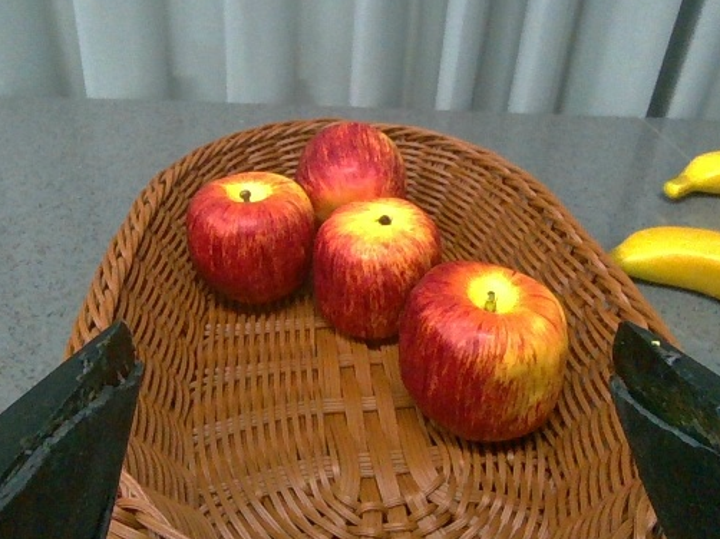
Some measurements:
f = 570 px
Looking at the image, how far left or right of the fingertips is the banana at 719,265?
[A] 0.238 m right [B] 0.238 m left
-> A
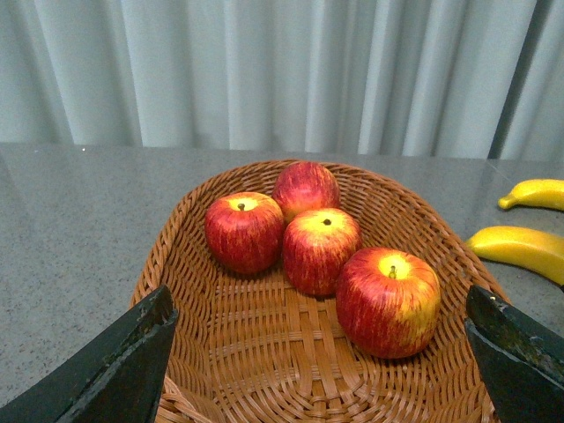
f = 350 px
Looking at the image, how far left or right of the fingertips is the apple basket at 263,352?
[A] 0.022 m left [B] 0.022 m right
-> A
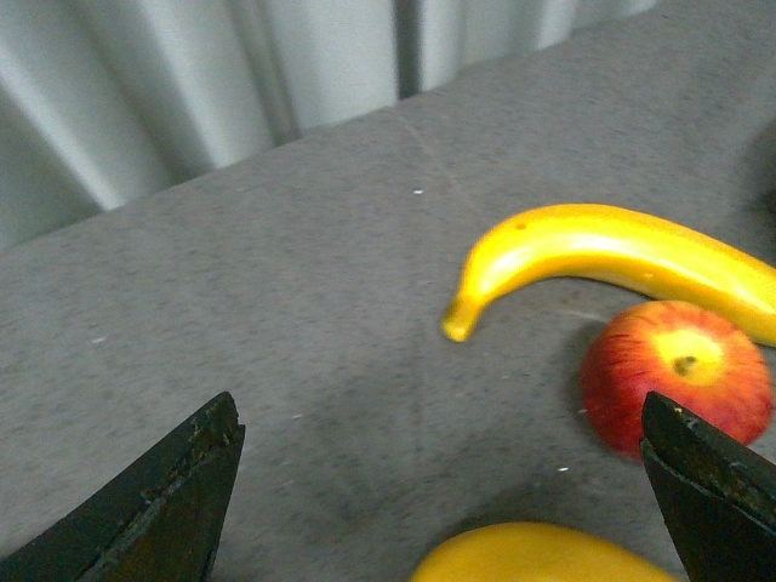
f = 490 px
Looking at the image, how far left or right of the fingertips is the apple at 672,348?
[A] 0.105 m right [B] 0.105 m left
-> A
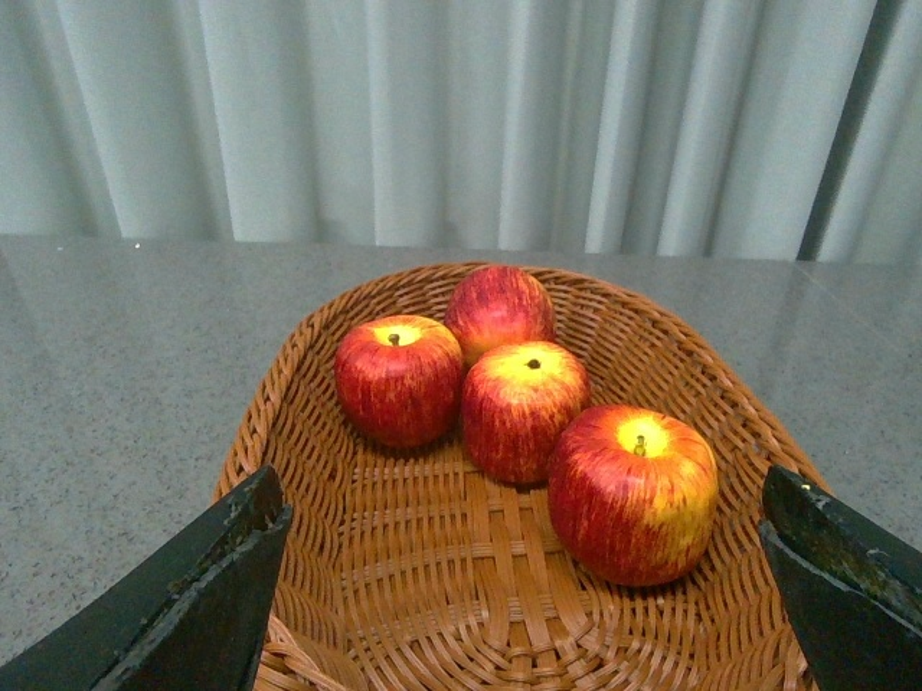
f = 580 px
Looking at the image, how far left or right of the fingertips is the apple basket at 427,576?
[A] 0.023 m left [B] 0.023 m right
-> A
